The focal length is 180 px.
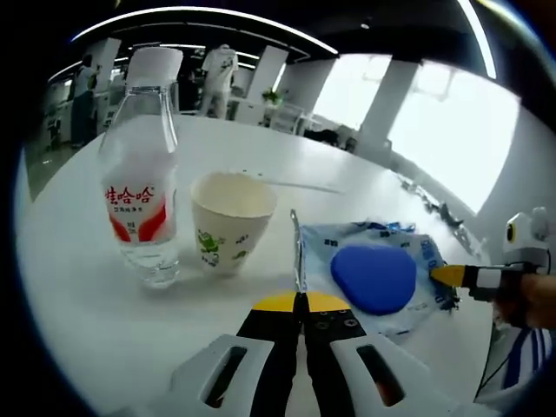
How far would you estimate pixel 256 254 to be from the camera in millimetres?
207

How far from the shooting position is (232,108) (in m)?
2.487

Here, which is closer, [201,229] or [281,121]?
[201,229]

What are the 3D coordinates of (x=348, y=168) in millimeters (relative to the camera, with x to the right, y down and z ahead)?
(228, -195, 754)

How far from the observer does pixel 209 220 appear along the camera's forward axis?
0.121 meters

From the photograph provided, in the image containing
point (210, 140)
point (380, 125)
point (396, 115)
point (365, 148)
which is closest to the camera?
point (210, 140)

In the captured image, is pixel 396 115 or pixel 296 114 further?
pixel 296 114

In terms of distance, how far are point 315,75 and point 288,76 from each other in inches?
53.98

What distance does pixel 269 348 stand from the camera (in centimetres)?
5.5

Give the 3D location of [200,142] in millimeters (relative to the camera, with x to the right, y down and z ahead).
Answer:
(-264, -197, 432)

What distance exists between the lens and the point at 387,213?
486 millimetres

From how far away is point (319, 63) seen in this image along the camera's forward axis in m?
3.725

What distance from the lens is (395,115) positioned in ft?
7.436

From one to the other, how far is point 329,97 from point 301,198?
415.4cm

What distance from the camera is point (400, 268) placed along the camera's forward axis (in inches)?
6.77

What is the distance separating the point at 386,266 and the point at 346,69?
4451mm

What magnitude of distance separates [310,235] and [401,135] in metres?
2.849

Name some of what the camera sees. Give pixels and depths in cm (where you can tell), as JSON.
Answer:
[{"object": "blue disc", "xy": [374, 277], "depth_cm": 15.8}, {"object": "paper cup", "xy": [231, 221], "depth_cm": 12.2}, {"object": "capped water bottle", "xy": [141, 187]}, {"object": "white table", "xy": [78, 287]}]
